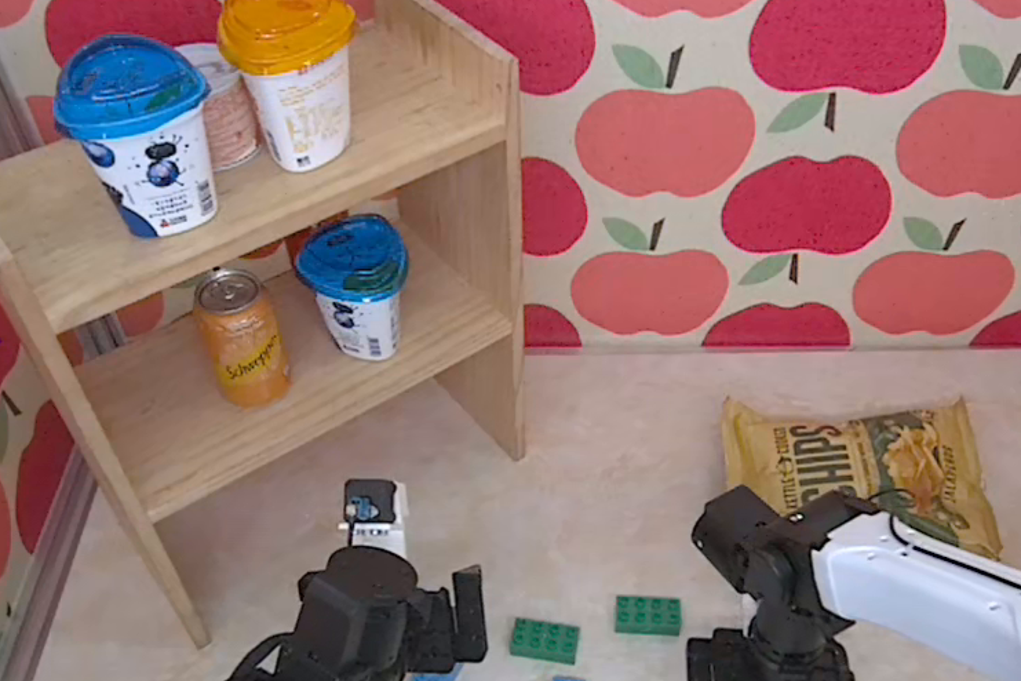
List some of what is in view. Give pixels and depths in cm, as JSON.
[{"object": "orange soda can", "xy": [240, 330], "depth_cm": 81.8}, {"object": "wooden two-tier shelf", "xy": [437, 164], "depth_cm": 79.2}, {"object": "pink yogurt cup behind", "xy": [240, 146], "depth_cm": 76.0}, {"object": "orange lid yogurt cup", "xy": [305, 119], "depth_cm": 72.2}]
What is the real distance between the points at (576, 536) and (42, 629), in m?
0.553
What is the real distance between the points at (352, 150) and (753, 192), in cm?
50.7
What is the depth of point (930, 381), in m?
1.214
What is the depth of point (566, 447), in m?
1.154
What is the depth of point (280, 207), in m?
0.736
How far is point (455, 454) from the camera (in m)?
1.143
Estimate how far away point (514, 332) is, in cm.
97.9
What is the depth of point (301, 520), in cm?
108.2
